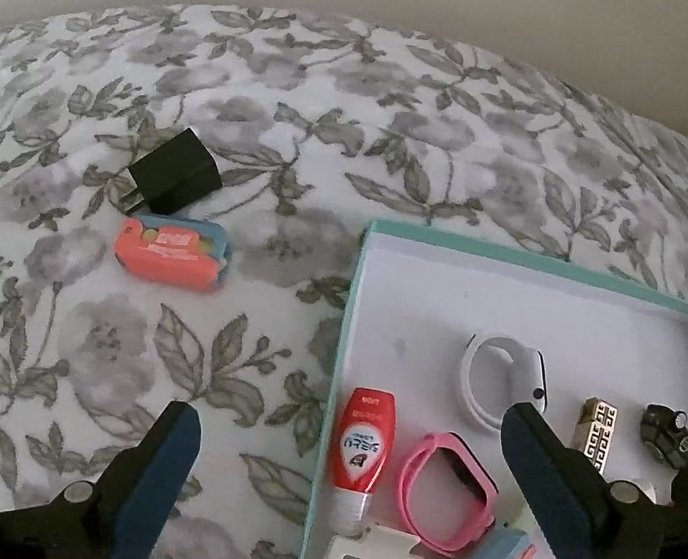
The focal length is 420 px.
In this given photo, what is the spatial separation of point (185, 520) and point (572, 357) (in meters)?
0.256

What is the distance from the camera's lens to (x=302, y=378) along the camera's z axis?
0.739 ft

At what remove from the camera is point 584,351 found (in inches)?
9.69

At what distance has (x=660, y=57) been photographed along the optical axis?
1.143 feet

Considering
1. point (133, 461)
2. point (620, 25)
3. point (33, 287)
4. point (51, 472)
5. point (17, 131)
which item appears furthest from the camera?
point (620, 25)

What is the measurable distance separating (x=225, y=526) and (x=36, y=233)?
24.0 centimetres

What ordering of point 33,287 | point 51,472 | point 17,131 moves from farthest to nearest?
1. point 17,131
2. point 33,287
3. point 51,472

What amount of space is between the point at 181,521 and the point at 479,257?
0.233 metres

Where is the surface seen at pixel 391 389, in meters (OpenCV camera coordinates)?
(0.026, 0.061, 0.224)

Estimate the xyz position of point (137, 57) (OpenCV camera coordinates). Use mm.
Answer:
(-205, -223, 334)

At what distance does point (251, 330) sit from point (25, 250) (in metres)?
0.186

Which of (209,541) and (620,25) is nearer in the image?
(209,541)

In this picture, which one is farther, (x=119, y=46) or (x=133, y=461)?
(x=119, y=46)

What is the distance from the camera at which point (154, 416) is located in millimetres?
206

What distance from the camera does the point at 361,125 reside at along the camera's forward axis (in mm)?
293

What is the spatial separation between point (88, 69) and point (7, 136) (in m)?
0.106

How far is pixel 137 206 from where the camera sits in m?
0.246

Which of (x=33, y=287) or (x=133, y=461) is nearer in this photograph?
(x=133, y=461)

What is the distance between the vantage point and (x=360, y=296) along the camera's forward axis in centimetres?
24.6

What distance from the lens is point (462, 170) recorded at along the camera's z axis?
0.944 feet

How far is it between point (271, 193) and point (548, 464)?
0.780 ft

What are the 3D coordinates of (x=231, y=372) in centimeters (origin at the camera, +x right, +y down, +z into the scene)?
(-6.3, 5.1, 22.2)

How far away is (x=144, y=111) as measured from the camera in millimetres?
298
